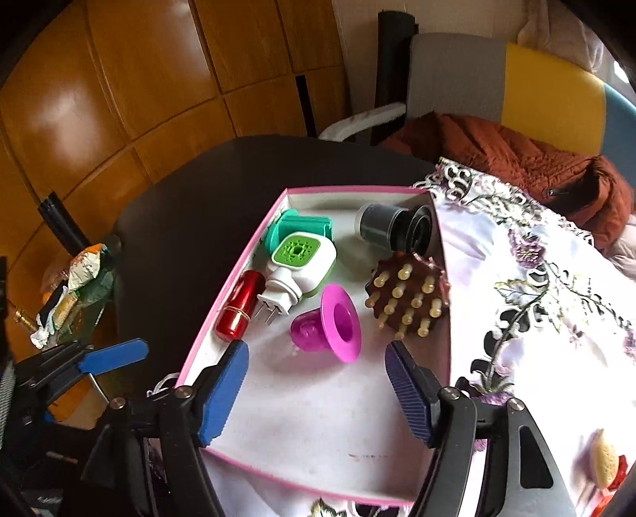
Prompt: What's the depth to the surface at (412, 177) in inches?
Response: Around 13.3 inches

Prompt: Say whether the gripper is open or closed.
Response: It is open.

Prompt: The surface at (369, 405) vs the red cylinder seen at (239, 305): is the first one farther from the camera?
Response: No

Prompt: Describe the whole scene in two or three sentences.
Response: A shallow white tray with a pink rim holds several small objects, including a spiky brown ball, a purple flared piece and a green-and-white plug-in device, and it rests on a floral cloth and a dark surface. Black gripper jaws with blue pads reach in from the bottom of the view. Behind are shiny brown panels on the left and a chair with a grey, yellow and blue back and a rust-coloured padded garment on the right.

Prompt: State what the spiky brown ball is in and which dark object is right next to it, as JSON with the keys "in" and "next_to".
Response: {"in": "white tray with a pink rim", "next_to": "black and grey cylindrical object"}

